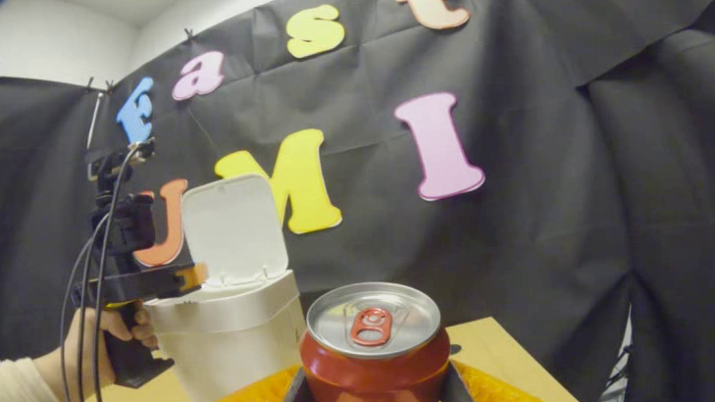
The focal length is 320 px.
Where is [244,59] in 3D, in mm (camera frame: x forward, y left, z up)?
(963, 410, 582)

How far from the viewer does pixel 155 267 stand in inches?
35.53

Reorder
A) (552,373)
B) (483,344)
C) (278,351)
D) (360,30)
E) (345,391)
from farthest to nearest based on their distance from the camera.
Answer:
(360,30) > (552,373) > (483,344) > (278,351) > (345,391)

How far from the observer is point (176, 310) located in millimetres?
329

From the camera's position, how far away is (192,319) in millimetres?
327

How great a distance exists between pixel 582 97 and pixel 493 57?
275 mm

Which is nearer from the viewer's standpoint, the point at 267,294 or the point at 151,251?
the point at 267,294

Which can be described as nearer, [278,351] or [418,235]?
[278,351]

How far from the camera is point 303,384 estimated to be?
10.8 cm

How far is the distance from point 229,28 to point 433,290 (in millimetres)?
1291

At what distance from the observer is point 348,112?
0.854 meters

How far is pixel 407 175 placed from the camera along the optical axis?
776mm

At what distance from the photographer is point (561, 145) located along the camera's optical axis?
0.669 m

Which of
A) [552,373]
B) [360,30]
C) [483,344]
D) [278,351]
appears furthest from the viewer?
[360,30]

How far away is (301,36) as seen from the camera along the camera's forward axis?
3.020 ft

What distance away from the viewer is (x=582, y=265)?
2.082 ft

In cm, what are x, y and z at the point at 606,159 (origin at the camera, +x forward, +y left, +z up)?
(61.0, -63.3, 14.2)

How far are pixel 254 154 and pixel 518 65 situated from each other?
0.813 m

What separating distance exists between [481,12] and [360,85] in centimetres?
47.7

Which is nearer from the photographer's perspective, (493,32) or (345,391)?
(345,391)

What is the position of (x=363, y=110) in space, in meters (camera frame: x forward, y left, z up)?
(0.844, -0.013, 0.289)

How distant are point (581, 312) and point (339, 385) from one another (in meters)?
0.837

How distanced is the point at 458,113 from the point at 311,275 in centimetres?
62.2
